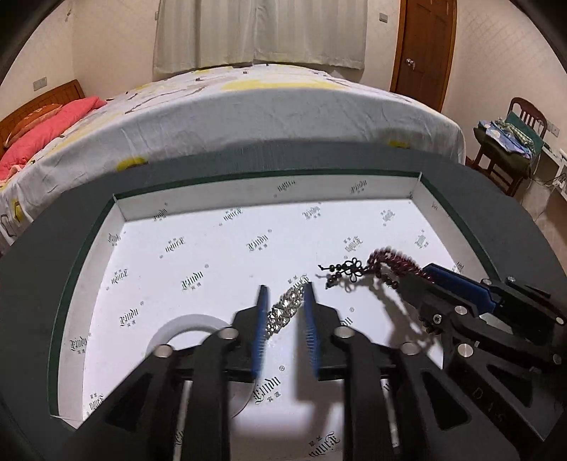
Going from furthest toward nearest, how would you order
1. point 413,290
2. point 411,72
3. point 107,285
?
point 411,72
point 107,285
point 413,290

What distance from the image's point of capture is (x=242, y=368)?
65 millimetres

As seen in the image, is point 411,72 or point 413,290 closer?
point 413,290

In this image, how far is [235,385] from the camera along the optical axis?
95 millimetres

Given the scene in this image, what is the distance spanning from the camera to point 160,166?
0.30m

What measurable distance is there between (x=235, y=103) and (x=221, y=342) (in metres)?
0.38

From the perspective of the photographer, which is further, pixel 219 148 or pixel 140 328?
pixel 219 148

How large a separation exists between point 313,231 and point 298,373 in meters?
0.11

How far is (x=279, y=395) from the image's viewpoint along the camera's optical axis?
0.10 meters

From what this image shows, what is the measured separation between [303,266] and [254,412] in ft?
0.34

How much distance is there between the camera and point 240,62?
117.5 cm

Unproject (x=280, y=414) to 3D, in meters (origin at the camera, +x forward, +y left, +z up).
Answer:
(0.089, 0.003, -0.096)

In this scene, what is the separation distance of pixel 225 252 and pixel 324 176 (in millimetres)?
110

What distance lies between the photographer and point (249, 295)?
0.14 metres

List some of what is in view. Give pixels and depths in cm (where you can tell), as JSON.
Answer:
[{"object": "sparkly silver bracelet", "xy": [285, 306]}, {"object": "beads", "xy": [389, 260], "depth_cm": 14.5}, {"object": "shallow white box", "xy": [265, 193], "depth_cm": 19.4}, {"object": "tassel", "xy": [350, 271], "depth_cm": 15.3}, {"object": "bed", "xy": [283, 106], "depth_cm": 33.7}]

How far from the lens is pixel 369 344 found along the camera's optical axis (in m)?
0.07

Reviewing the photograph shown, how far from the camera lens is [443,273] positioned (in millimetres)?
109

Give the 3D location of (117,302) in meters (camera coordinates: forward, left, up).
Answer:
(0.125, 0.131, -0.051)
